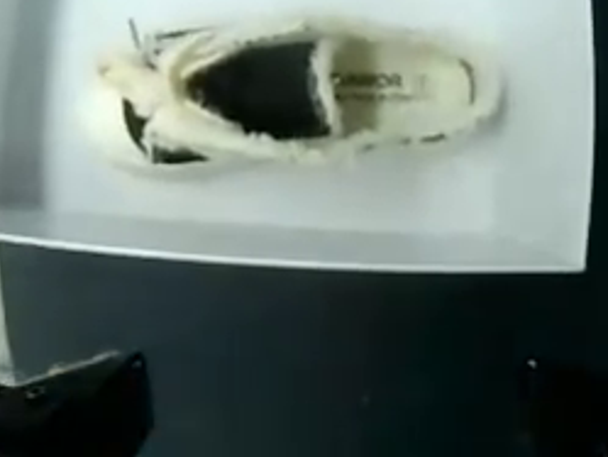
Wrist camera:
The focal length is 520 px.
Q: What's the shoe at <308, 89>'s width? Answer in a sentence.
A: The real-world width of the shoe at <308, 89> is close to 73 millimeters.
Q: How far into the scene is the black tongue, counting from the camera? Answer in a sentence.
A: The black tongue sits 281 millimeters from the camera.
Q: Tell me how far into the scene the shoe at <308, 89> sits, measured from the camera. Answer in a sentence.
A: From where the picture was taken, the shoe at <308, 89> is about 273 millimeters away.
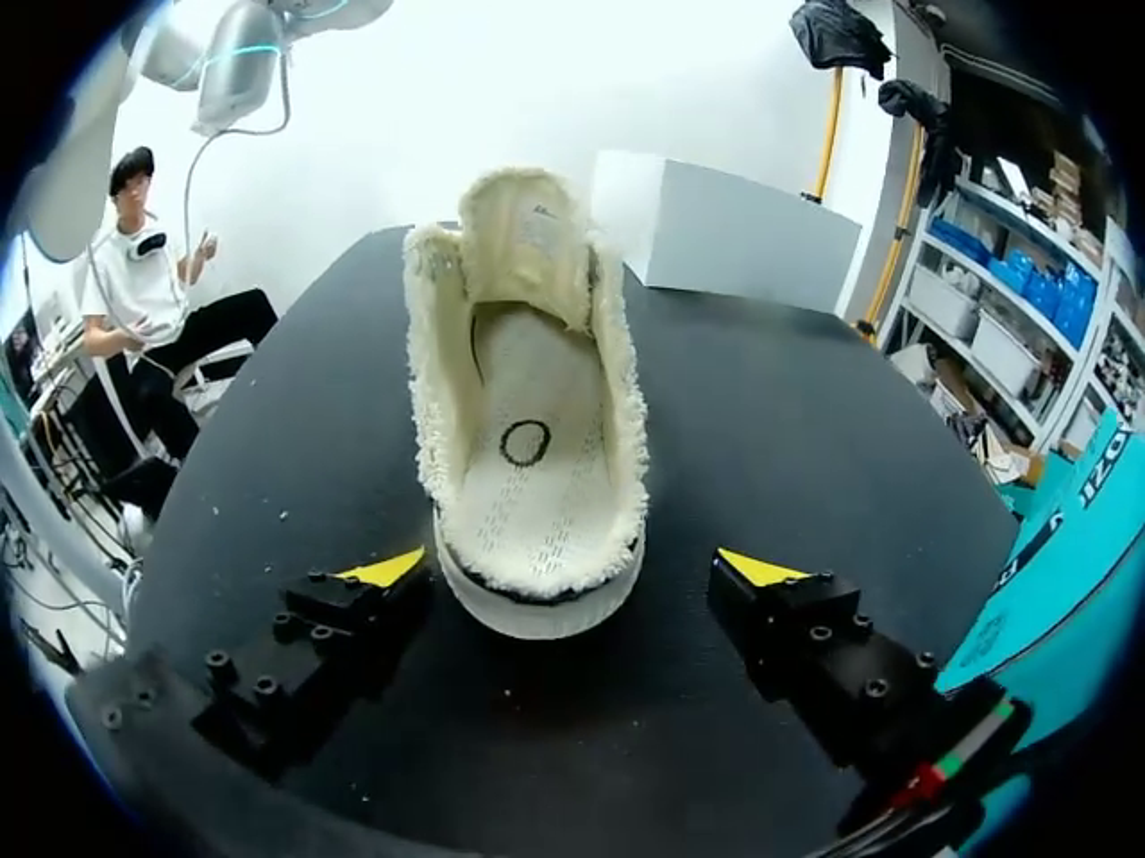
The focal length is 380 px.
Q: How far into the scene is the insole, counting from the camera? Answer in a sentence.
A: The insole sits 146 millimeters from the camera.
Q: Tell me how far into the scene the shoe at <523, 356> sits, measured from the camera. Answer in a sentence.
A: From where the picture was taken, the shoe at <523, 356> is about 225 millimeters away.
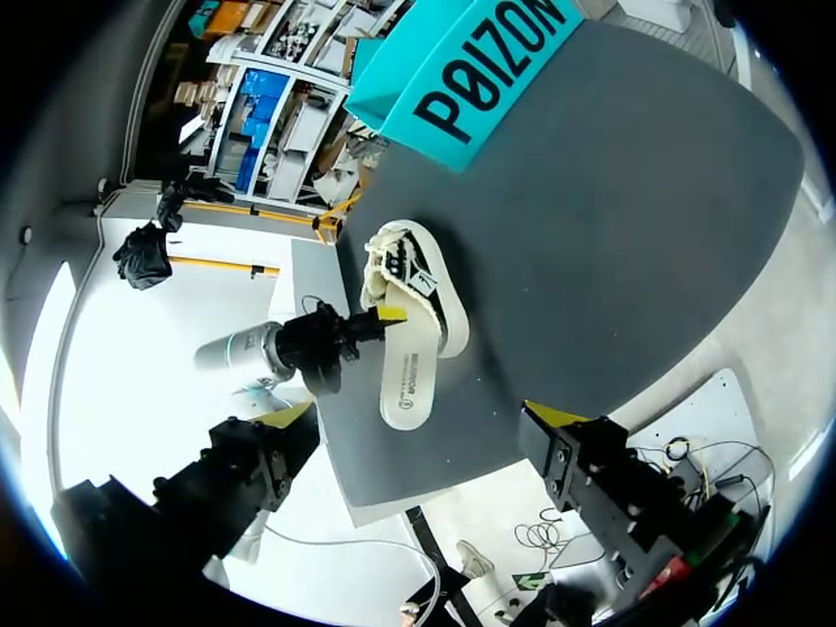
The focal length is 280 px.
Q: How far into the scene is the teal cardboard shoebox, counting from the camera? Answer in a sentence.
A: The teal cardboard shoebox sits 268 millimeters from the camera.
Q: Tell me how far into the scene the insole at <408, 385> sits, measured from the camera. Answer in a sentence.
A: From where the picture was taken, the insole at <408, 385> is about 325 millimeters away.
